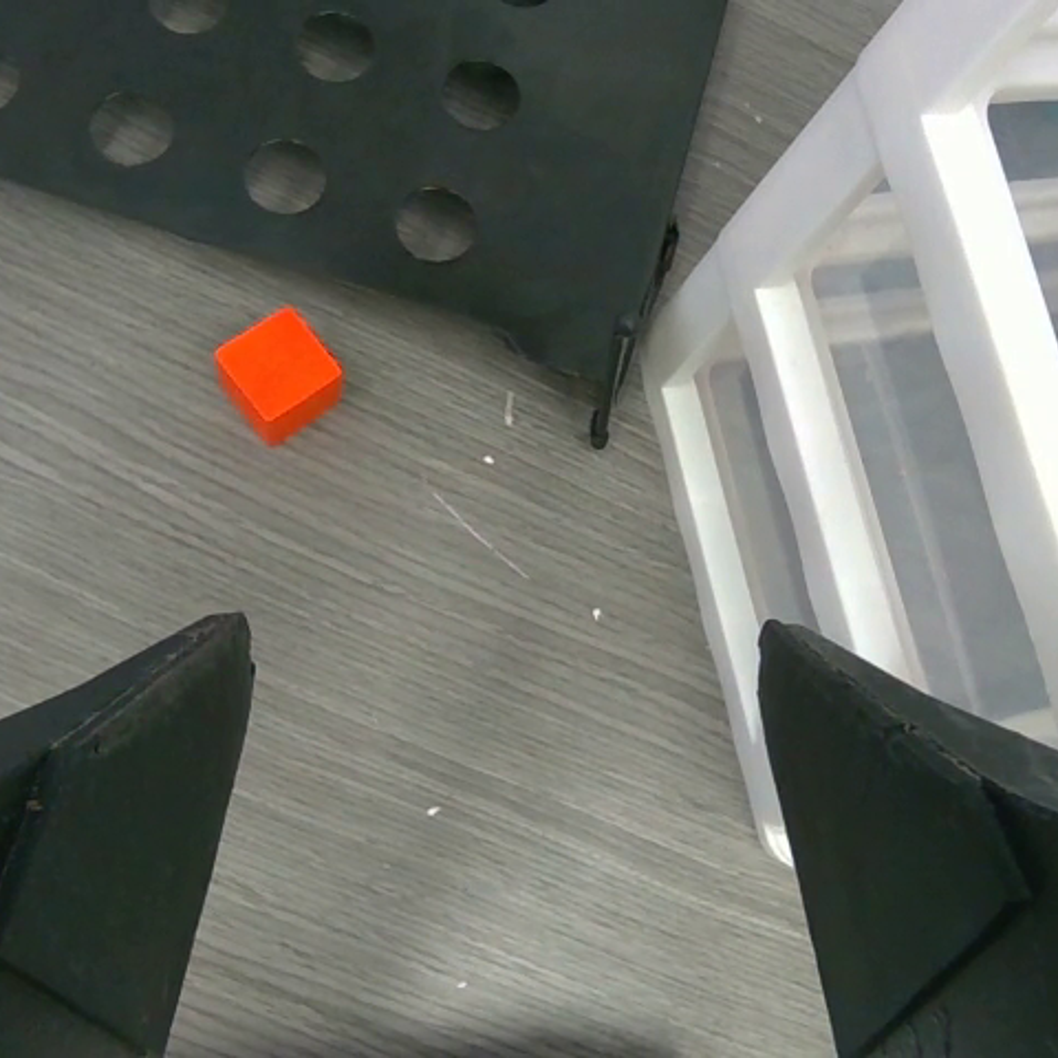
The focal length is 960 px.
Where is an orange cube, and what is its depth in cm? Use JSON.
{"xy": [281, 373], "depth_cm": 25.4}
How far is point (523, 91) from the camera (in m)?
0.30
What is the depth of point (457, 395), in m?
0.29
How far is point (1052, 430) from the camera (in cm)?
15.2
